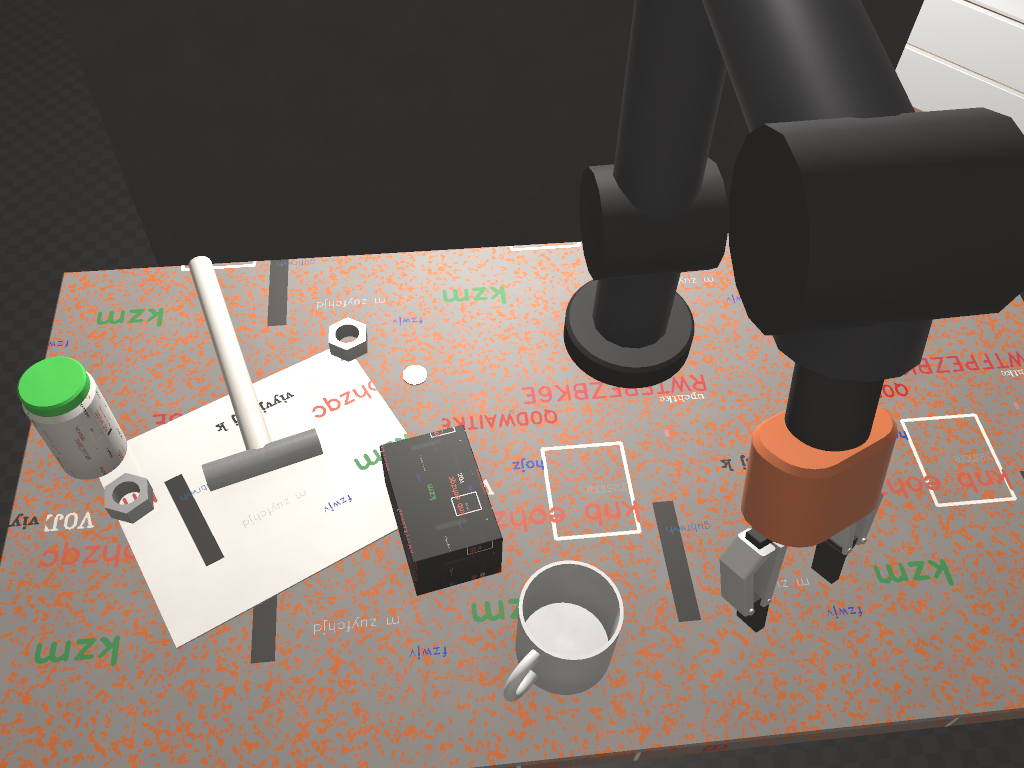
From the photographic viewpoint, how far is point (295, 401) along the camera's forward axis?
3.206 feet

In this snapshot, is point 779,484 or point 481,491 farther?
point 481,491

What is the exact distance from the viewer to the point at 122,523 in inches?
35.06

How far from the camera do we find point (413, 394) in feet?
3.247

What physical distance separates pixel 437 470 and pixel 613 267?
0.242 meters

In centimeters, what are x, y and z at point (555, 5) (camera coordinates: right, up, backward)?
(5.5, 48.2, -121.9)

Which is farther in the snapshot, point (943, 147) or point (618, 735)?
point (618, 735)

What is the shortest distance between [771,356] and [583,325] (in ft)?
0.686

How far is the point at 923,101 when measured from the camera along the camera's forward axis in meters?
1.738

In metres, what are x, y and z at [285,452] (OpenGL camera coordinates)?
(-0.216, -0.065, -0.913)

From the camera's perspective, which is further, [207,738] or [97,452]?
[97,452]

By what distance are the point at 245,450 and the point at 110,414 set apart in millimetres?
128

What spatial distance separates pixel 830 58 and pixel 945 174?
95mm

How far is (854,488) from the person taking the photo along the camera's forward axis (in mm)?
558

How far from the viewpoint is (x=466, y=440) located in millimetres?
875

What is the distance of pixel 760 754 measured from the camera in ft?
4.576

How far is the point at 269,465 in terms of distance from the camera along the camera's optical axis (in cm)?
91.1
